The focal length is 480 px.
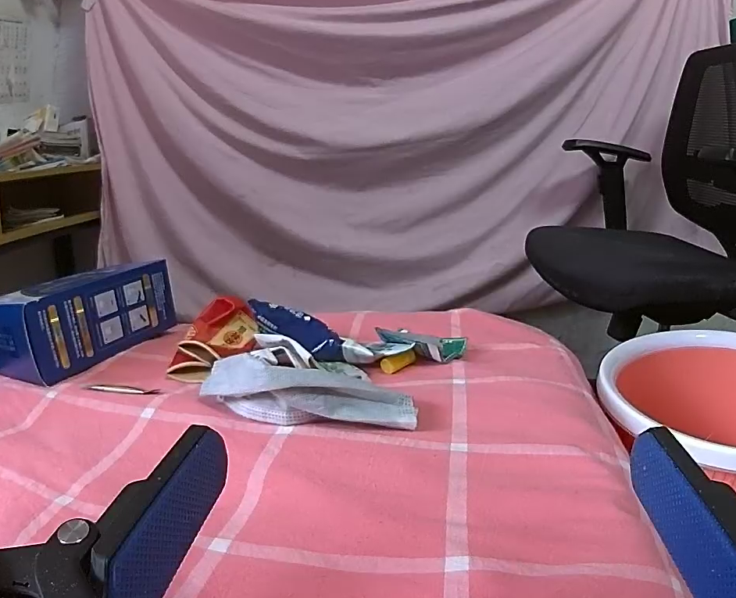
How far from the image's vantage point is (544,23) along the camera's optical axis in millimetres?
1049

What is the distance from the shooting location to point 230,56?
115.4cm

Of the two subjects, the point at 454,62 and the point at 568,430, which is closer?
the point at 568,430

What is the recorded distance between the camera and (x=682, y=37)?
0.964m

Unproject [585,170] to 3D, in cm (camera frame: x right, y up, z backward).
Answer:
(54.7, 32.7, -110.0)

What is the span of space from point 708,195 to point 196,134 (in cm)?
129.1

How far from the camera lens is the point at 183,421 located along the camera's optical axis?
30.6 centimetres

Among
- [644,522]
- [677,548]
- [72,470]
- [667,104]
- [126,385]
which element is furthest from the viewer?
[667,104]

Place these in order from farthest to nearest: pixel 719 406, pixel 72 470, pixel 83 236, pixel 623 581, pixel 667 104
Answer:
pixel 83 236, pixel 667 104, pixel 719 406, pixel 72 470, pixel 623 581

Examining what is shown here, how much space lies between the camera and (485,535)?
191 millimetres

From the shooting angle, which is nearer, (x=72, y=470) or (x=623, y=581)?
(x=623, y=581)

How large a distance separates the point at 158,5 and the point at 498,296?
4.205ft

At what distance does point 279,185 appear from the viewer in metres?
1.215

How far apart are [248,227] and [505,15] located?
2.866ft

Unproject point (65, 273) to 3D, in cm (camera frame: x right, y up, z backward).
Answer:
(-104.4, 8.1, -141.0)

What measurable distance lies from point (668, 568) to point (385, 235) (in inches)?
43.27

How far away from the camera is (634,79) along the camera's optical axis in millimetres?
1031

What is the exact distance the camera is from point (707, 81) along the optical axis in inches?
32.78

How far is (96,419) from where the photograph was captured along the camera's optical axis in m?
0.307

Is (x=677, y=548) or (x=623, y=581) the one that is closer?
(x=677, y=548)

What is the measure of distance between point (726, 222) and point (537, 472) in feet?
3.144

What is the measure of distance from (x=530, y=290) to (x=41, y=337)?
3.657 feet

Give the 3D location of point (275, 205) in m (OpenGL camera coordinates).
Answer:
(-0.243, 0.241, -1.219)
